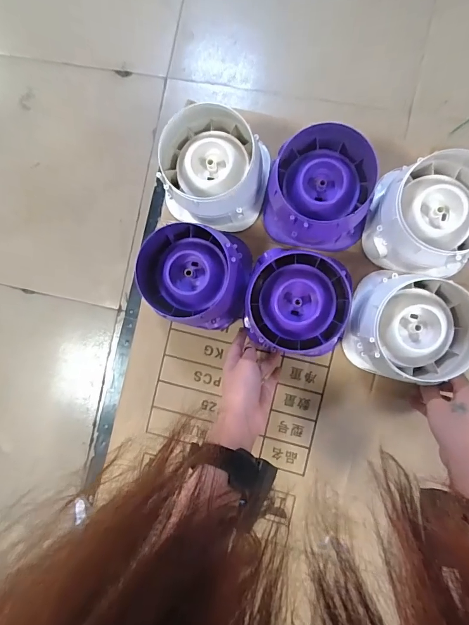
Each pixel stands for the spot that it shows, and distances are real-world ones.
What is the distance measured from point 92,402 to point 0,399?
239 millimetres

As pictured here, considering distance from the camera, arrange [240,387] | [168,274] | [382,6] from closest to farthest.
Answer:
[240,387] → [168,274] → [382,6]

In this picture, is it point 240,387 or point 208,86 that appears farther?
point 208,86

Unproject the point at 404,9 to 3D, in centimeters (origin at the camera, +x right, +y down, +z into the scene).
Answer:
(34.2, -61.1, 75.2)

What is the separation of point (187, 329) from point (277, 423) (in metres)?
0.182

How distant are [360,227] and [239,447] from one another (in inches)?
13.00

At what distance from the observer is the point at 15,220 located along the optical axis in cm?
81.6

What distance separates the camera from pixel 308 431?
0.517 metres

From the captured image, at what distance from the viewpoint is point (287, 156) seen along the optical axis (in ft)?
1.578

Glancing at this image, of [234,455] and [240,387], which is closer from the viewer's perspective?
[234,455]

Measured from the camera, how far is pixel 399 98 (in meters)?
0.753

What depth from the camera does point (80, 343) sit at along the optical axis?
80.6cm

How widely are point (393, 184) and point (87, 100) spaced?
2.286 ft

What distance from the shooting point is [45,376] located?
825 mm

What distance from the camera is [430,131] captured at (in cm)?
73.8

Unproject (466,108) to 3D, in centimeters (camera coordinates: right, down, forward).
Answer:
(46.0, -40.3, 73.8)

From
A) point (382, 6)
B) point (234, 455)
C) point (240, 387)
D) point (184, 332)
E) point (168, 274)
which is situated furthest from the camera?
point (382, 6)

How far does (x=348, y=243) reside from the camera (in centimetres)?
51.2

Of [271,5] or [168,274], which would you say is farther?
[271,5]

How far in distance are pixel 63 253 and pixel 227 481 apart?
2.133 ft

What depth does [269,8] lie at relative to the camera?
792 mm

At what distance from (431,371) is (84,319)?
66.3cm

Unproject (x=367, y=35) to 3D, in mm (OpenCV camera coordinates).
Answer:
(275, -573, 771)
